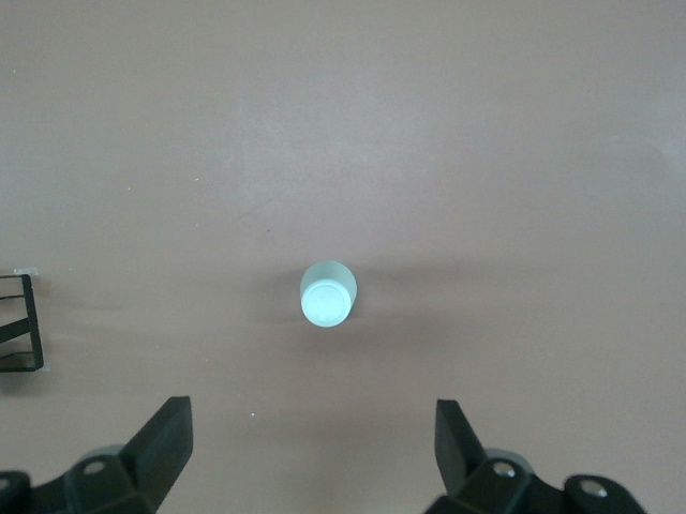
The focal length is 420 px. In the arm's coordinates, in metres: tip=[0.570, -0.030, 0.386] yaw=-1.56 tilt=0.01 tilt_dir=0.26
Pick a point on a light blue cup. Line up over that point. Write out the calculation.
Light blue cup: at (327, 284)
Spot straight below the gripper: (334, 283)
Offset right in the image ≈ -0.007 m
Offset up in the image ≈ -0.001 m
Image right, in the arm's axes = (cos(yaw), sin(yaw)) = (cos(-1.56), sin(-1.56)) = (0.011, -1.000)
Image up, in the arm's axes = (-sin(yaw), cos(yaw)) = (1.000, 0.011)
Move = offset right × image right + offset up × image up = -0.007 × (0.011, -1.000) + (-0.001) × (1.000, 0.011) = (-0.001, 0.007) m
New position = tip + move = (0.570, -0.030) + (-0.001, 0.007) = (0.569, -0.023) m
Distance to move = √((-0.001)² + 0.007²) = 0.007 m
Lined up before the move (within 0.02 m)? 0.007 < 0.02, so yes
